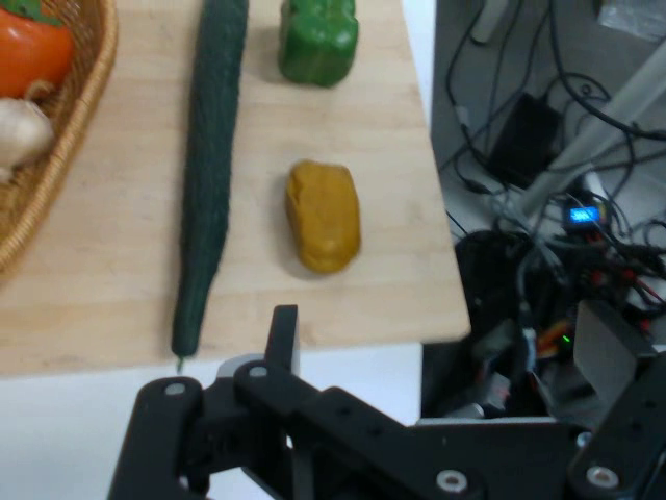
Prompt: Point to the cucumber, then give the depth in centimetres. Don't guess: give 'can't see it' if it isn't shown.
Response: (209, 168), 47.6 centimetres

